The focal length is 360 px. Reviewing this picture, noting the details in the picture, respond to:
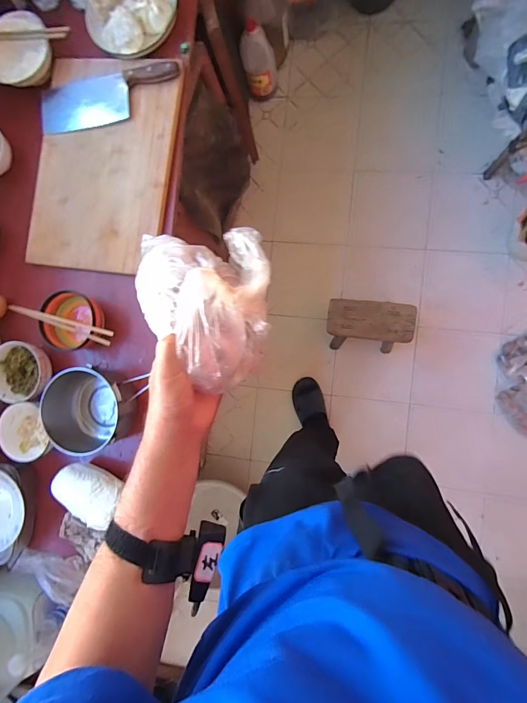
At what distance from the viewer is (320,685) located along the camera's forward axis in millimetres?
225

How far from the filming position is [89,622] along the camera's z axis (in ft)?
0.996

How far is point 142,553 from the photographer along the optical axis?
33.6 centimetres

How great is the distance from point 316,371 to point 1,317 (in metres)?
1.012

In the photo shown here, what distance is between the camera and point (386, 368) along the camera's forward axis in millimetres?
1404

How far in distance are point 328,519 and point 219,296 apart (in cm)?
33.7

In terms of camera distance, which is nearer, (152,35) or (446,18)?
(152,35)

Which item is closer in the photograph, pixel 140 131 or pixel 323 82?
pixel 140 131

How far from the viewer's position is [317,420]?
1.401m

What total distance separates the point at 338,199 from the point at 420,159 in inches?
15.06

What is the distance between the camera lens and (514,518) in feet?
4.350

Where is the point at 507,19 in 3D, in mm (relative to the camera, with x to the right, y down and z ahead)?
(753, -1025, 1105)

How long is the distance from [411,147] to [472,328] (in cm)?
78.7

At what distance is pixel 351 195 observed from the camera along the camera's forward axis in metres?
1.452

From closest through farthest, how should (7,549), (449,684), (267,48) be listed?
(449,684) < (7,549) < (267,48)

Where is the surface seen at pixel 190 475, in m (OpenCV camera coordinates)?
(-0.079, 0.134, 0.386)

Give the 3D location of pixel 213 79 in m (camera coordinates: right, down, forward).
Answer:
(-0.127, -0.685, 0.903)

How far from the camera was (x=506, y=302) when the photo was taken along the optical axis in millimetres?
1349

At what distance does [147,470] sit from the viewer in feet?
1.157

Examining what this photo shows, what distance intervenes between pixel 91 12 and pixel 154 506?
3.256 feet

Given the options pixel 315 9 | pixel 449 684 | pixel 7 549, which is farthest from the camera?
pixel 315 9

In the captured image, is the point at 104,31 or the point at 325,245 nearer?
the point at 104,31

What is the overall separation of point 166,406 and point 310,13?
6.008 feet
